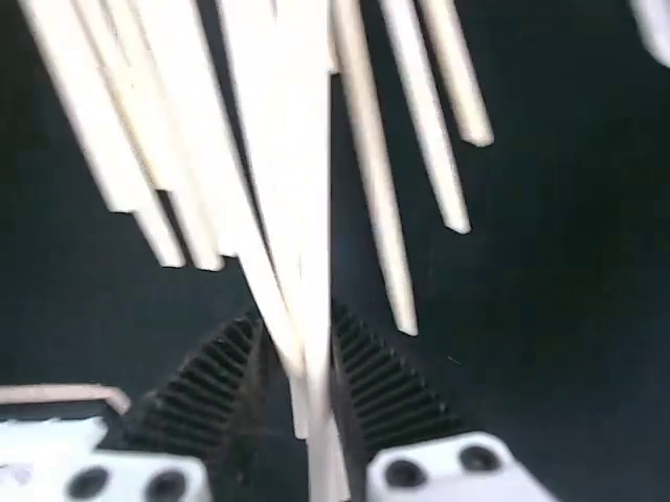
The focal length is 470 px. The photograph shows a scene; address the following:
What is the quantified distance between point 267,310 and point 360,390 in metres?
0.039

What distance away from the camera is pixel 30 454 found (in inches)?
6.88

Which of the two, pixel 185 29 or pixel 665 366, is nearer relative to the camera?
pixel 185 29

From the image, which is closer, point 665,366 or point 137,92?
point 137,92

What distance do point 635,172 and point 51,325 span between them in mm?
206

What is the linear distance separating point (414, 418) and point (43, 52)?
0.460 ft

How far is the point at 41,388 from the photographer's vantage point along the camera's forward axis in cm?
17.9

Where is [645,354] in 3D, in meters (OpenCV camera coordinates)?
(0.121, 0.042, 0.182)

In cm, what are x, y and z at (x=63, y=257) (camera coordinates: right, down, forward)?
(-8.9, 0.4, 16.0)

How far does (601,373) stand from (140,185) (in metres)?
0.183

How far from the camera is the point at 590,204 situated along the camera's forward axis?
160 mm

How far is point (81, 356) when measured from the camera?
17.4cm

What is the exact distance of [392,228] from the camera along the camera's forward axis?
160 mm

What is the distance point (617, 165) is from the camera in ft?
0.510

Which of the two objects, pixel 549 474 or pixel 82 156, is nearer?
pixel 82 156

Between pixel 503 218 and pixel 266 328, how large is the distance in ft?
0.294

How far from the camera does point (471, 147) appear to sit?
0.152m

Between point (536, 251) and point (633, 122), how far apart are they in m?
0.050

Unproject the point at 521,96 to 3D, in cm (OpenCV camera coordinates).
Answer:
(5.9, -4.6, 14.7)

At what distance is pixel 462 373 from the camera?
7.25 inches

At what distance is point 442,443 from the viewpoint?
80 mm
